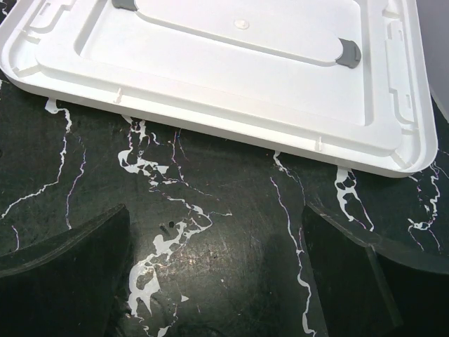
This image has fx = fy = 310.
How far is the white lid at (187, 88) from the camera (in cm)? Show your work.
Physical span ≈ 28.3 cm
Edges: (22, 88), (428, 88)
Span in the image = 428 - 22 = 406 px
Distance from the camera = focal length × physical span / span in the image = 310 × 28.3 / 406 = 21.6 cm
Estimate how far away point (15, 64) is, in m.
0.189
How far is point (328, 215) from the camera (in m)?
0.123
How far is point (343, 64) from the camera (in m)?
0.241
